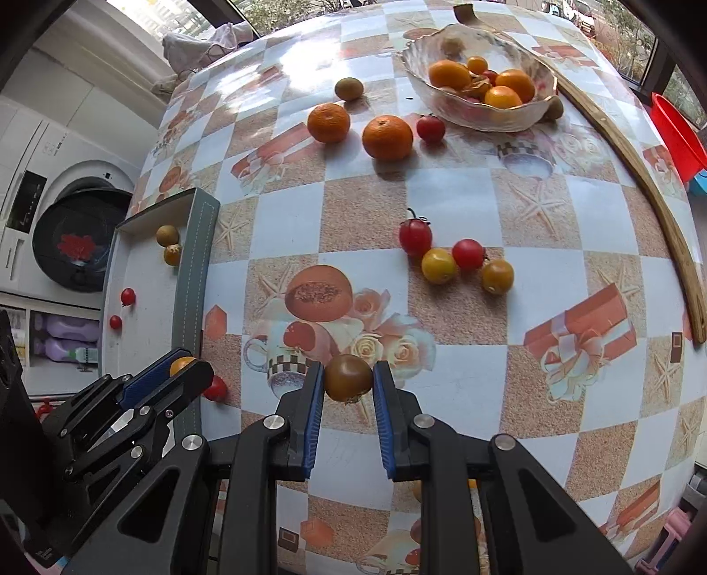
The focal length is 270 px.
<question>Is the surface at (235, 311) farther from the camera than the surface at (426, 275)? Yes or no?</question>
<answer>Yes.</answer>
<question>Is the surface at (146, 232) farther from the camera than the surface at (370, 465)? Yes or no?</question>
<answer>Yes.</answer>
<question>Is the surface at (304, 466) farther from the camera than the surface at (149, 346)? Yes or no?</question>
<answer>No.</answer>
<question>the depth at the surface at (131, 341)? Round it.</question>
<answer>27cm, roughly.</answer>
